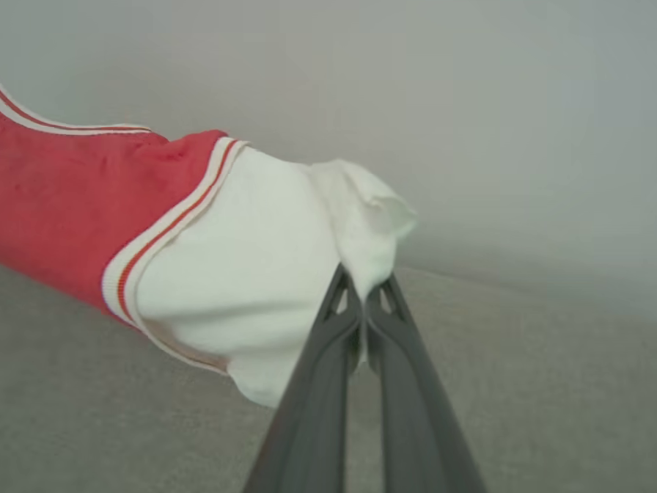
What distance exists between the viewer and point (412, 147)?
348mm

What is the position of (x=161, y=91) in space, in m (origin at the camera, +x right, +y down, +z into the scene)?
(-0.180, -0.168, 0.399)

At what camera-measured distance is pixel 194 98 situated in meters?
0.391

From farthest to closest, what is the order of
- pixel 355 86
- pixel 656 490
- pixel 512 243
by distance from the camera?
pixel 512 243
pixel 355 86
pixel 656 490

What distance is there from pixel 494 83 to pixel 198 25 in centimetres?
27.2

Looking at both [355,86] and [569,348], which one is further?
[355,86]

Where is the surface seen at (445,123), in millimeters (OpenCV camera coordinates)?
(107, -113, 322)

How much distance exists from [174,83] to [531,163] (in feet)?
1.211

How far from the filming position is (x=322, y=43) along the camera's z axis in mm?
312

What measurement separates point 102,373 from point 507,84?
37.8 centimetres

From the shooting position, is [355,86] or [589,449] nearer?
[589,449]

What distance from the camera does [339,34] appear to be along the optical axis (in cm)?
30.3

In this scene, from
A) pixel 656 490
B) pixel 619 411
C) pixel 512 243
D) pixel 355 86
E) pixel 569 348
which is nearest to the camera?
pixel 656 490

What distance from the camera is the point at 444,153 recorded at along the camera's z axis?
1.118 feet

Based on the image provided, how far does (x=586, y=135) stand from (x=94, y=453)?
0.427m

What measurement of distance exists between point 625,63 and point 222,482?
0.396 m

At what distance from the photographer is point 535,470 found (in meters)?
0.201

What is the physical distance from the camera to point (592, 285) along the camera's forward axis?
0.384 m

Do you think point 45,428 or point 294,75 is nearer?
point 45,428

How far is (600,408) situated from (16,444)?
375 mm

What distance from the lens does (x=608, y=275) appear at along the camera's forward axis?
36.9 centimetres

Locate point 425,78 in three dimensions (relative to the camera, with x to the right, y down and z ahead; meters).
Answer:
(0.084, -0.145, 0.302)

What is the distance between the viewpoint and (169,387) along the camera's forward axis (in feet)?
0.806
